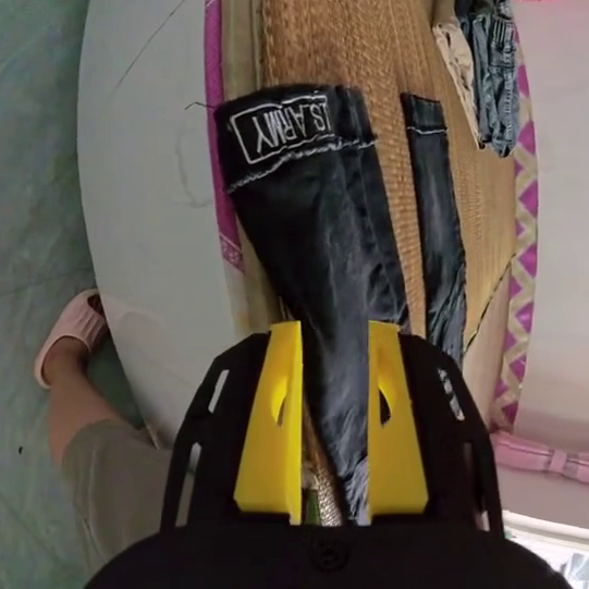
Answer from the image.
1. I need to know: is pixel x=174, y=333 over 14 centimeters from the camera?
Yes
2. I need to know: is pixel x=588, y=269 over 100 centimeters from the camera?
Yes
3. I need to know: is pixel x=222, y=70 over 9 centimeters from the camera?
Yes
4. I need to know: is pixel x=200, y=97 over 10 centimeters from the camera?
Yes
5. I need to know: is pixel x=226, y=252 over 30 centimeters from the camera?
No
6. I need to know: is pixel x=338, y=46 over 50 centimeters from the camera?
No
